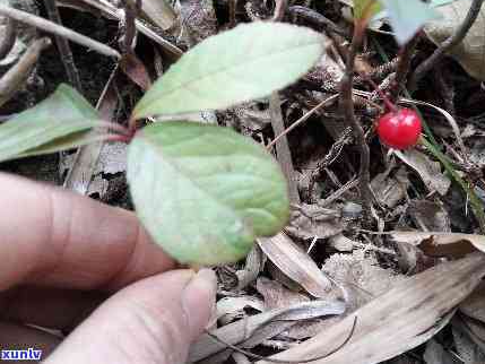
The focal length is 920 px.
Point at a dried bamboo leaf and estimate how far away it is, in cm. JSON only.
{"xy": [296, 265], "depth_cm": 22.3}
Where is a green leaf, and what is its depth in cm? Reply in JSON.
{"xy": [234, 69], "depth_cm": 16.0}
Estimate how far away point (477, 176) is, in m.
0.228
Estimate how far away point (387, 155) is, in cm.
24.0
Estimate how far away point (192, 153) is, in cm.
16.2
